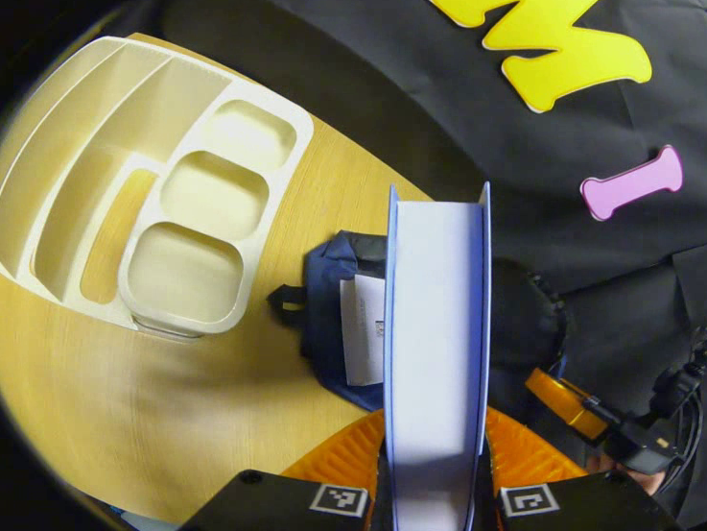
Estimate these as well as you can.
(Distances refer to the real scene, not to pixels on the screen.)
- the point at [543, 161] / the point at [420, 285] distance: 0.575 m
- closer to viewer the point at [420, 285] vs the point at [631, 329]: the point at [420, 285]
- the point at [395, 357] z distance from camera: 0.111 m
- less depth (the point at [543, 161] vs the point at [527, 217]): the point at [543, 161]
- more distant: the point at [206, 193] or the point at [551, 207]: the point at [551, 207]
